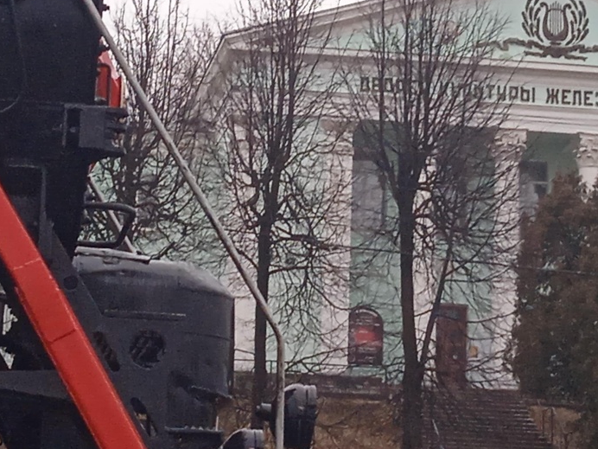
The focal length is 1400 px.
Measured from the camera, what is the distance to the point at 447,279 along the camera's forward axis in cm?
2599

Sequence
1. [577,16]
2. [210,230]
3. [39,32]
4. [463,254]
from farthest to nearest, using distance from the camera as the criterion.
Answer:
[577,16]
[463,254]
[210,230]
[39,32]

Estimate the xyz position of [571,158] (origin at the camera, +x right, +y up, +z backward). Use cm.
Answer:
(834, 201, -4312)

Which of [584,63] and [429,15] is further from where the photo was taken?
[584,63]

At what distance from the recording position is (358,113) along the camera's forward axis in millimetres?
26728

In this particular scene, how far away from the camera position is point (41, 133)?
5.78m

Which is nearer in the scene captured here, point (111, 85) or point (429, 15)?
point (111, 85)

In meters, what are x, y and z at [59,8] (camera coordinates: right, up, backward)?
(-0.97, 0.88, -5.68)

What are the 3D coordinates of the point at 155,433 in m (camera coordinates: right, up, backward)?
(-0.58, -0.84, -5.65)

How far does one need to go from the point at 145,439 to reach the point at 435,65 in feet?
69.3

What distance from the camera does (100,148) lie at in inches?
224

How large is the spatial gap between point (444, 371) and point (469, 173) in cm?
370

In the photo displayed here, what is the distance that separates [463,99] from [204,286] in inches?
783

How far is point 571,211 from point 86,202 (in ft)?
89.6

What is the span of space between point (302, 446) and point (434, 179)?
19729 mm

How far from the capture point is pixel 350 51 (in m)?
29.7

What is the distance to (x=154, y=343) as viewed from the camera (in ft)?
19.9

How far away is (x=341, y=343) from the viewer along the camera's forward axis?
34230mm

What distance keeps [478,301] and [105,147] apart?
2432cm

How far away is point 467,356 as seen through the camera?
1251 inches

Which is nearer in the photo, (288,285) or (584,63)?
(288,285)

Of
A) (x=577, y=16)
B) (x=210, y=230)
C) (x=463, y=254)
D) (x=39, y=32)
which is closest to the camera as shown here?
(x=39, y=32)

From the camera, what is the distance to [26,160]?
229 inches
